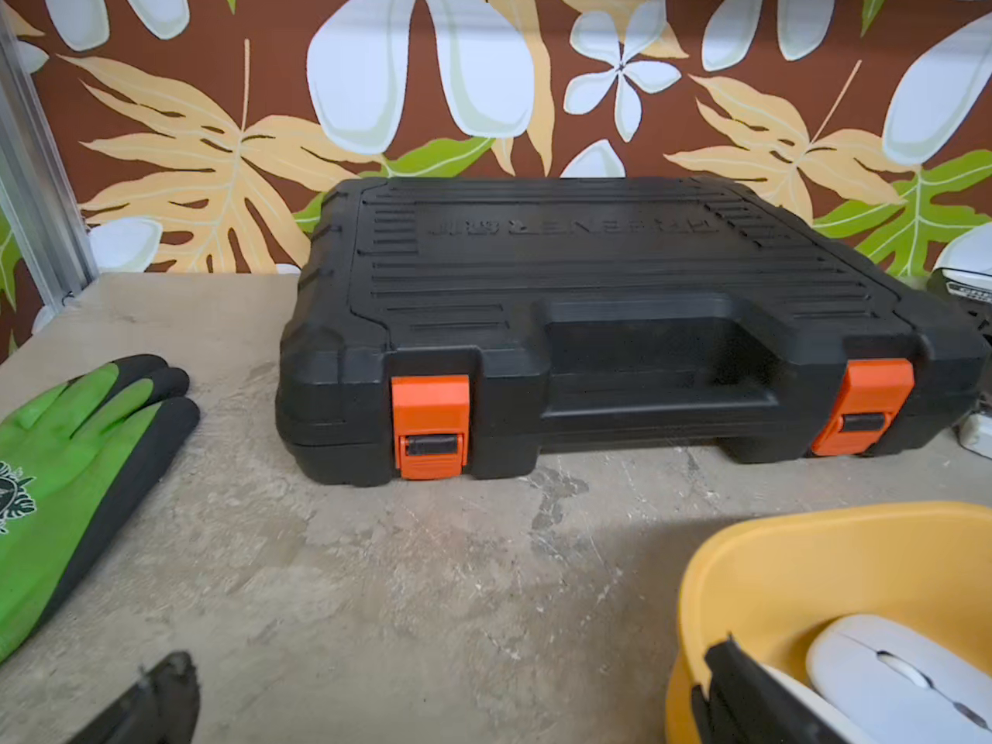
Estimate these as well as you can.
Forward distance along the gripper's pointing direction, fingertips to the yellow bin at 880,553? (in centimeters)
8.3

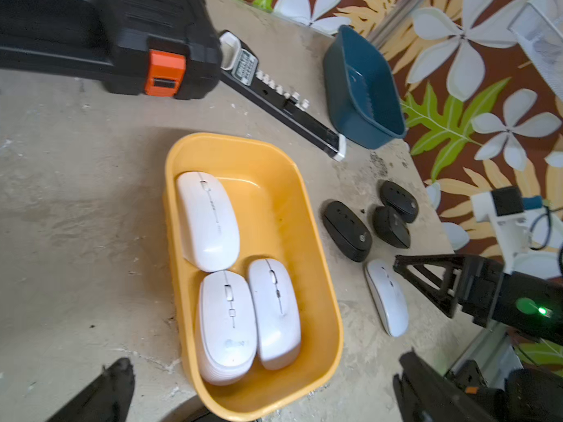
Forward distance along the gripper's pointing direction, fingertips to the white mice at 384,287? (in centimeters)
26.2

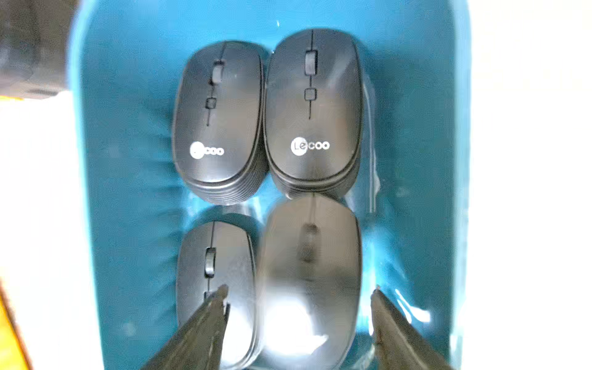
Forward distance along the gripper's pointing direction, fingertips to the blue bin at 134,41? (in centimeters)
6.4

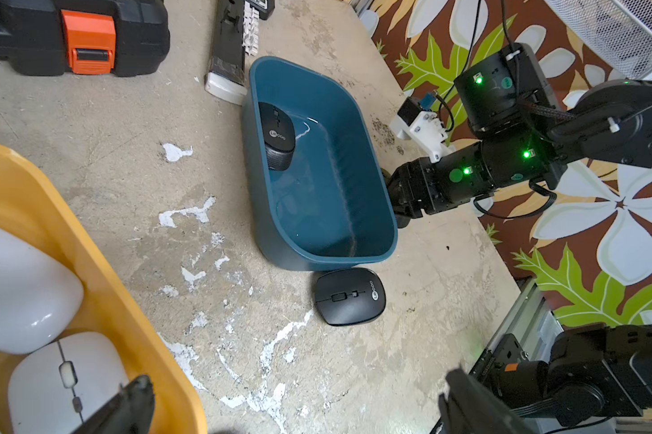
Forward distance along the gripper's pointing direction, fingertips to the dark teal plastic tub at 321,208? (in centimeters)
29.5

